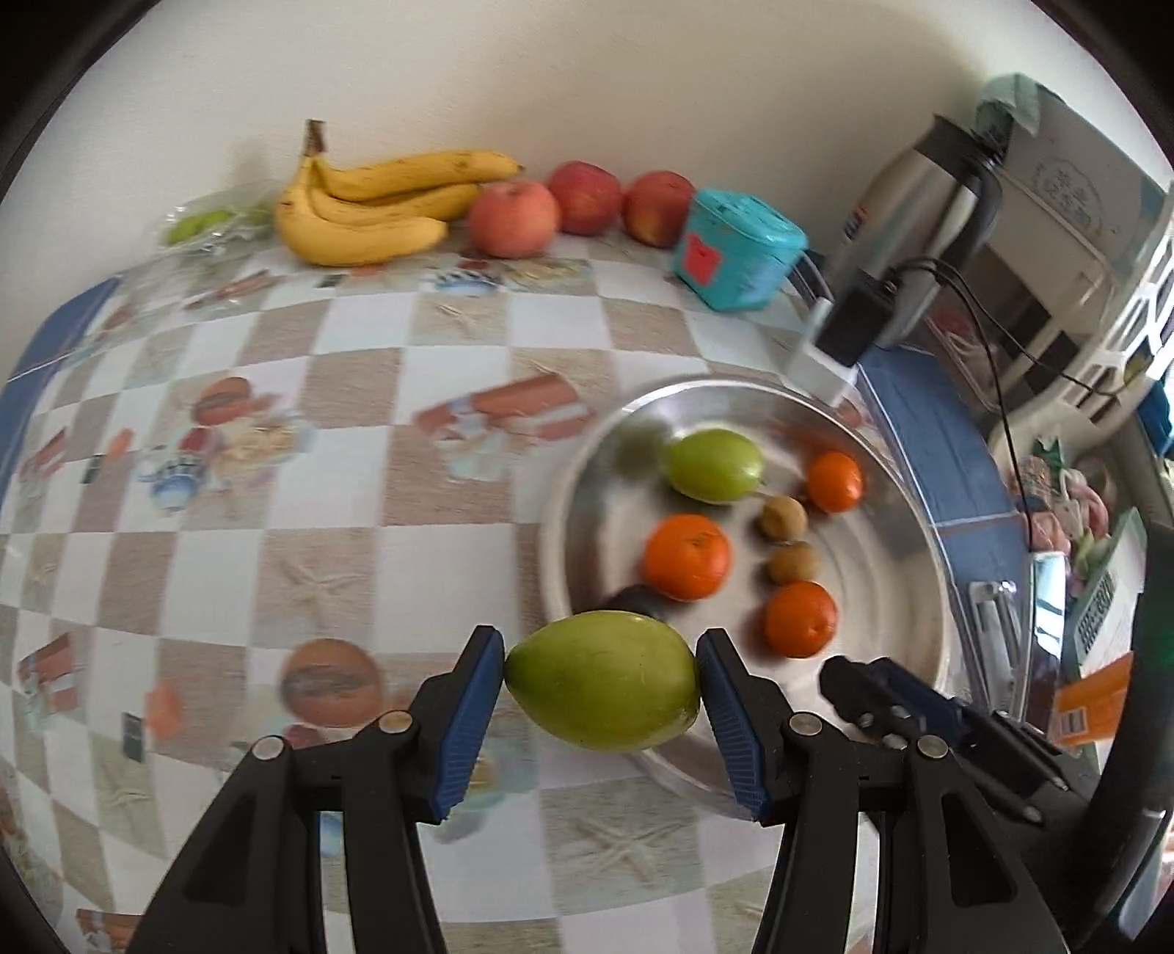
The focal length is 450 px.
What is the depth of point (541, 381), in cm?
25.8
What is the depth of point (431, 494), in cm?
21.4
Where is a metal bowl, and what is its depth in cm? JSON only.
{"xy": [882, 571], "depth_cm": 23.8}
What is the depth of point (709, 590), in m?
0.192
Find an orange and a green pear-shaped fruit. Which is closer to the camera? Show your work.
Orange: pixel (687, 551), depth ≈ 18.9 cm
Green pear-shaped fruit: pixel (609, 680), depth ≈ 10.0 cm
Compare the depths: 10.0 < 18.9
Closer to the camera: green pear-shaped fruit
